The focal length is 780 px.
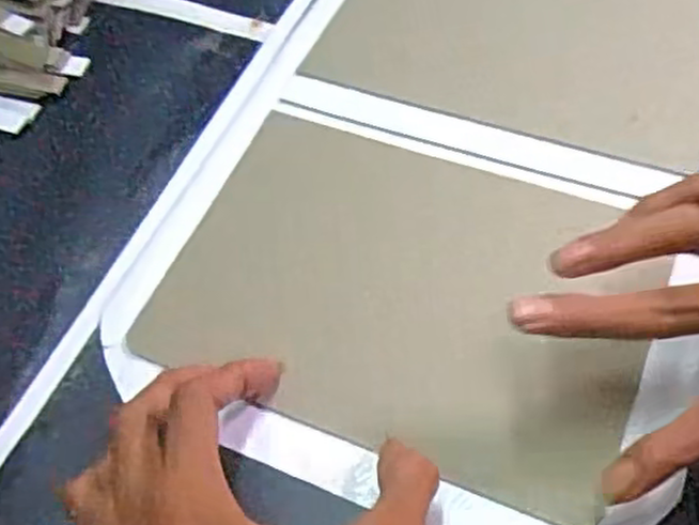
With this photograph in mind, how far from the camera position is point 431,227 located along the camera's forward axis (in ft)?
1.197

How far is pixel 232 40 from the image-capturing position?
1.477 ft

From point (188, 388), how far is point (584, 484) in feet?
0.512

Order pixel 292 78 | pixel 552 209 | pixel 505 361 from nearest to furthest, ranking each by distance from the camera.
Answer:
pixel 505 361 < pixel 552 209 < pixel 292 78

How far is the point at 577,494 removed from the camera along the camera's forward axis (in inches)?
11.64

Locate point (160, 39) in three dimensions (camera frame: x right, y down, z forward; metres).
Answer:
(-0.108, -0.129, 0.456)

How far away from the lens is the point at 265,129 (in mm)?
408

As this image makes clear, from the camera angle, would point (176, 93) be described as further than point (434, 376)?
Yes

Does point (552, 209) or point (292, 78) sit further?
point (292, 78)

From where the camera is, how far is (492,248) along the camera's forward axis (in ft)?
1.168

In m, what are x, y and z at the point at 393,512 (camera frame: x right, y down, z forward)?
(0.015, 0.085, 0.269)

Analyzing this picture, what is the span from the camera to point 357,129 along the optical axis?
402 mm

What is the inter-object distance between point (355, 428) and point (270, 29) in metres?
0.242

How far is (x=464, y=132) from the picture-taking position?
391mm

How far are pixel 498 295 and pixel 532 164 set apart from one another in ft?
0.240

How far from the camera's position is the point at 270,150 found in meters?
0.401

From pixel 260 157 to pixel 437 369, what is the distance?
0.474ft

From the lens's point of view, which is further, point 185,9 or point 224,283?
point 185,9

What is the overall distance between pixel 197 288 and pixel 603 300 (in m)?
0.186

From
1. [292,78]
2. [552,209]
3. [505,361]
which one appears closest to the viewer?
[505,361]

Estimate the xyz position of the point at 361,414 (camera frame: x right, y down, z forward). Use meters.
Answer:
(0.005, 0.063, 0.327)

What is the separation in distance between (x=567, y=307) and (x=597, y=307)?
0.035 ft

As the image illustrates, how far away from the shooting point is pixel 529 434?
1.023 ft
